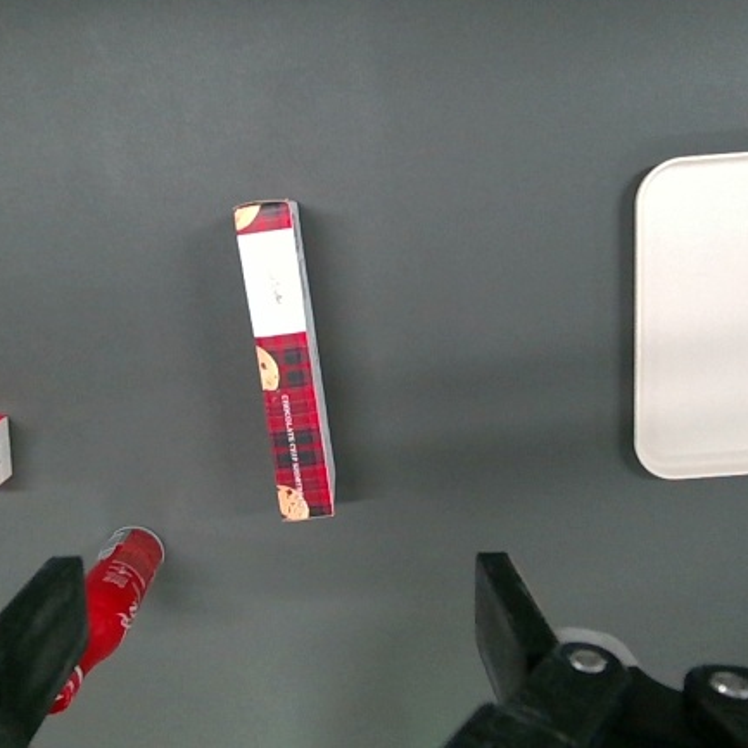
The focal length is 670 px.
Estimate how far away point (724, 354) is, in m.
0.547
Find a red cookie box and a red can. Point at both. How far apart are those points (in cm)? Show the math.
Red cookie box: pixel (287, 360), depth: about 47.2 cm
Red can: pixel (116, 598), depth: about 48.5 cm
Offset in the image plane: about 21.4 cm
Depth offset = 48.5 - 47.2 = 1.3 cm
Distance = sqrt(offset in the image plane^2 + depth offset^2) = sqrt(21.4^2 + 1.3^2) = 21.4 cm
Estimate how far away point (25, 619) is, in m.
0.120
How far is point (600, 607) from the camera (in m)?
0.589
